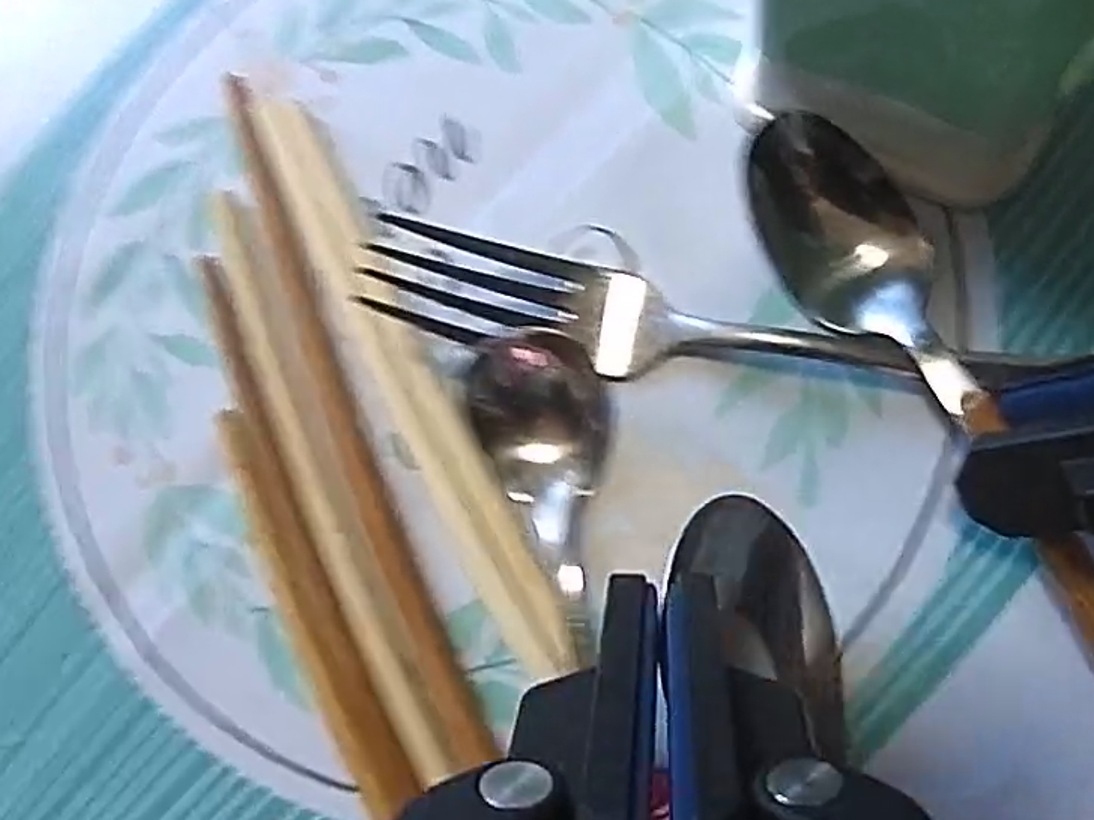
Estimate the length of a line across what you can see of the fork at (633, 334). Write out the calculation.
Real size ≈ 1.9 cm
Edge pixels: (622, 379), (647, 280)
Size in pixels = √((647 - 622)² + (379 - 280)²) = 102 px
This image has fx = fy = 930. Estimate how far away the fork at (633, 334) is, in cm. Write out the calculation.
Distance = focal length · real size / size in pixels = 930 · 1.9 / 102 = 17.3 cm
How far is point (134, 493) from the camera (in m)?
0.163
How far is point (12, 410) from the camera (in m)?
0.169
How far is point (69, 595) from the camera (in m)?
0.158
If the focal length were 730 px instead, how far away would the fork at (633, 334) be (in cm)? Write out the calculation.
Distance = focal length · real size / size in pixels = 730 · 1.9 / 102 = 13.6 cm
